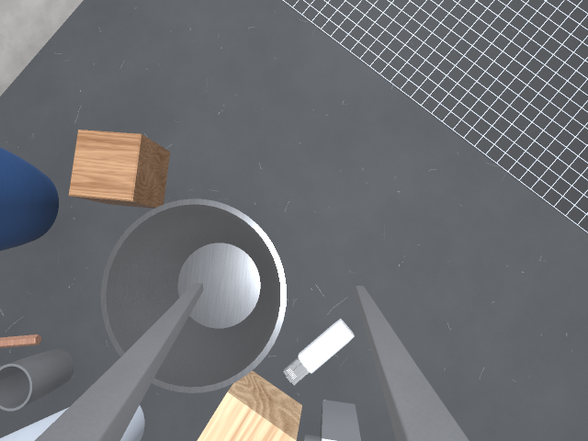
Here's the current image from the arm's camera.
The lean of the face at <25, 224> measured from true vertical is 9°.
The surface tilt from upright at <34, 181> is 10°.
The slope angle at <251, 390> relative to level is 90°.
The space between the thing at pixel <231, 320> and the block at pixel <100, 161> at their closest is 2.1 cm.
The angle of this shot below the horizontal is 83°.
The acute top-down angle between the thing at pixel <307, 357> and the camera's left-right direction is 40°.
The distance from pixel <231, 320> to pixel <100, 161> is 14.2 cm.
